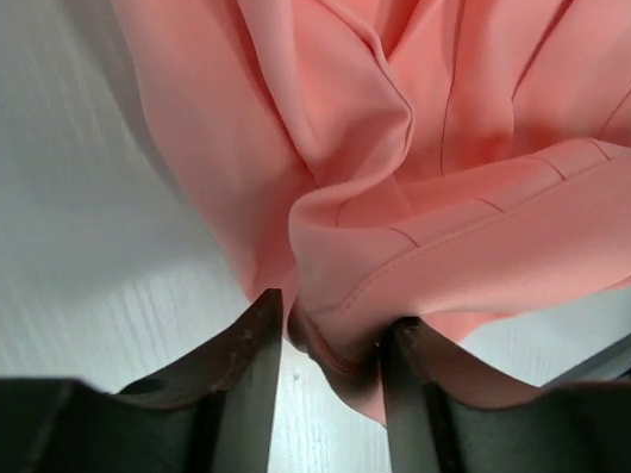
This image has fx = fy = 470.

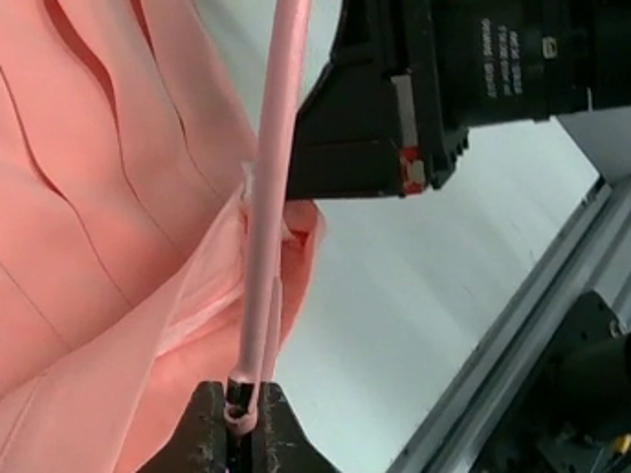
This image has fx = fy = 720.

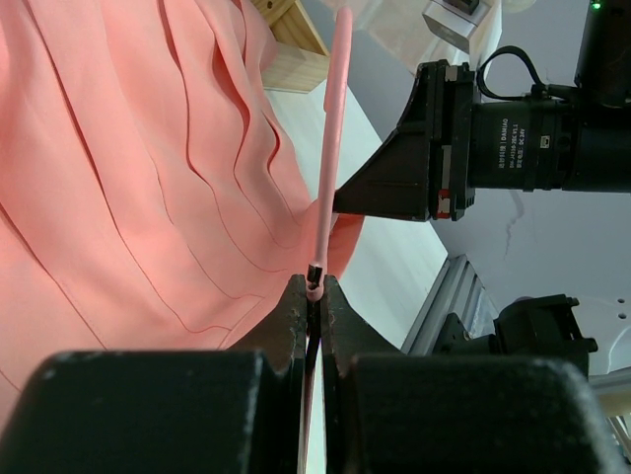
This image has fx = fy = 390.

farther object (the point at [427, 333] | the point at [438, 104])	The point at [427, 333].
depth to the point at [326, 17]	25.4 inches.
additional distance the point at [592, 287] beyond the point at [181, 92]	14.9 inches.
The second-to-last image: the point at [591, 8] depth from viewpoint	9.9 inches.
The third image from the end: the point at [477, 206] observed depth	5.7 inches.
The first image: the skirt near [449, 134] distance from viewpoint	7.3 inches.
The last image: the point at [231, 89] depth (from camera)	11.7 inches.
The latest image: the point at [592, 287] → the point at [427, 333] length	14.4 inches.
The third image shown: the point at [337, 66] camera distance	4.3 inches.
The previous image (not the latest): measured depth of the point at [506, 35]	10.3 inches.
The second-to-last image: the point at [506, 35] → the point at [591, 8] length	1.1 inches.
